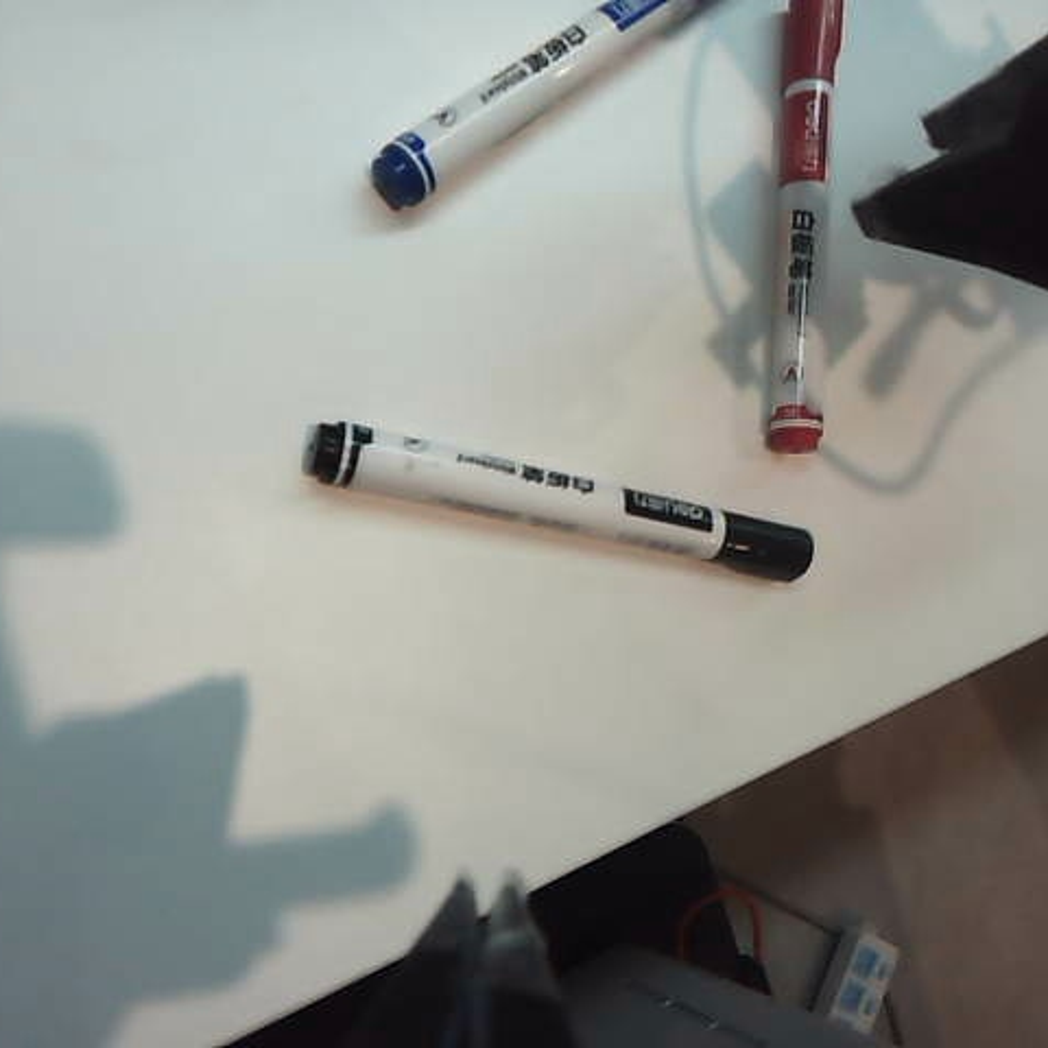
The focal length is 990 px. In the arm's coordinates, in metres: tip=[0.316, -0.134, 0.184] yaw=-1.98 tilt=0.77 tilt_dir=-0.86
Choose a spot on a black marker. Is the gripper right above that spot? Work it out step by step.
Black marker: pixel (350, 457)
Spot straight below the gripper: (279, 785)
Offset right in the picture ≈ 0.008 m
Offset up in the picture ≈ 0.077 m
Picture right, in the arm's axes = (cos(yaw), sin(yaw)) = (cos(-1.98), sin(-1.98)) = (-0.398, -0.917)
Picture up, in the arm's axes = (-sin(yaw), cos(yaw)) = (0.917, -0.398)
Move = offset right · picture right + offset up · picture up = 0.008 · (-0.398, -0.917) + 0.077 · (0.917, -0.398) = (0.067, -0.038) m
Target = tip + move = (0.316, -0.134) + (0.067, -0.038) = (0.383, -0.172) m
Distance to move = √(0.067² + (-0.038)²) = 0.077 m
Lined up (within 0.02 m)? 0.077 ≥ 0.02, so no
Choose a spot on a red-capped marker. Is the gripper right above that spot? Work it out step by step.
Red-capped marker: pixel (787, 372)
Spot straight below the gripper: (279, 785)
Offset right in the picture ≈ 0.136 m
Offset up in the picture ≈ 0.120 m
Picture right, in the arm's axes = (cos(yaw), sin(yaw)) = (cos(-1.98), sin(-1.98)) = (-0.398, -0.917)
Picture up, in the arm's axes = (-sin(yaw), cos(yaw)) = (0.917, -0.398)
Move = offset right · picture right + offset up · picture up = 0.136 · (-0.398, -0.917) + 0.120 · (0.917, -0.398) = (0.056, -0.172) m
Target = tip + move = (0.316, -0.134) + (0.056, -0.172) = (0.372, -0.306) m
Distance to move = √(0.056² + (-0.172)²) = 0.181 m
Lined up (within 0.02 m)? 0.181 ≥ 0.02, so no
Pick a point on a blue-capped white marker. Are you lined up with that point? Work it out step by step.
Blue-capped white marker: pixel (485, 114)
Spot straight below the gripper: (279, 785)
Offset right in the picture ≈ 0.036 m
Offset up in the picture ≈ 0.173 m
Picture right, in the arm's axes = (cos(yaw), sin(yaw)) = (cos(-1.98), sin(-1.98)) = (-0.398, -0.917)
Picture up, in the arm's axes = (-sin(yaw), cos(yaw)) = (0.917, -0.398)
Move = offset right · picture right + offset up · picture up = 0.036 · (-0.398, -0.917) + 0.173 · (0.917, -0.398) = (0.144, -0.102) m
Target = tip + move = (0.316, -0.134) + (0.144, -0.102) = (0.460, -0.236) m
Distance to move = √(0.144² + (-0.102)²) = 0.176 m
Lined up (within 0.02 m)? 0.176 ≥ 0.02, so no
